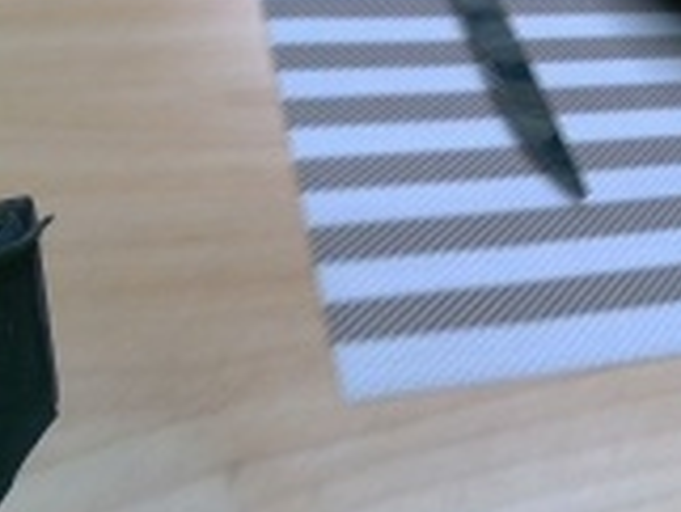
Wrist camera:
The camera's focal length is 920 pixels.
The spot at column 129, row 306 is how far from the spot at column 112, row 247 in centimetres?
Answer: That's roughly 1.7 cm.
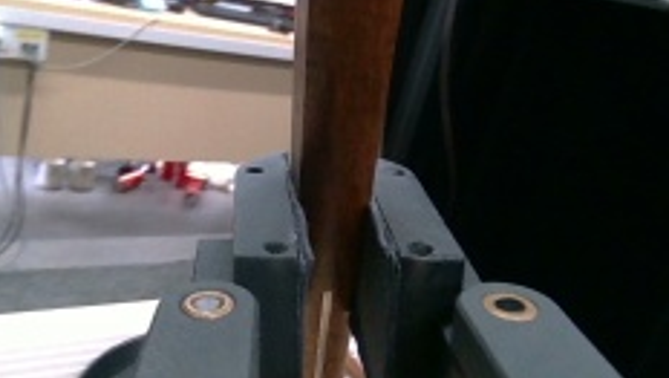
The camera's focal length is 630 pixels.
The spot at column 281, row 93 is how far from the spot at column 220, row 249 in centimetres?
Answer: That's roughly 190.7 cm.
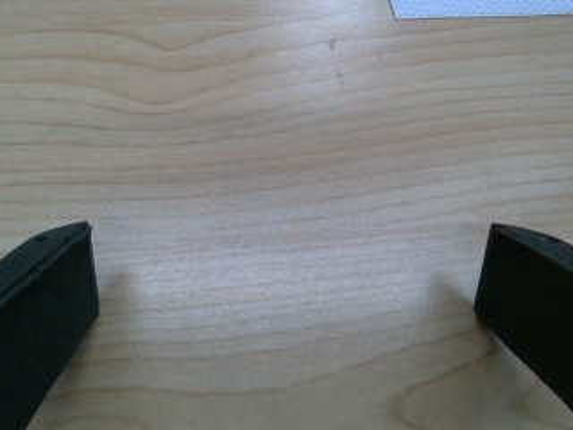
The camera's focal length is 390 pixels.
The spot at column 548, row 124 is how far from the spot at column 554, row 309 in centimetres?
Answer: That's roughly 8.6 cm.
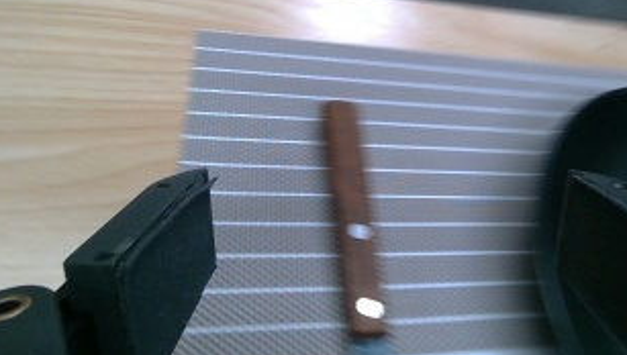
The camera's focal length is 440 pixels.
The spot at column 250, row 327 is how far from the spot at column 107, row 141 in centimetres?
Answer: That's roughly 9.4 cm.
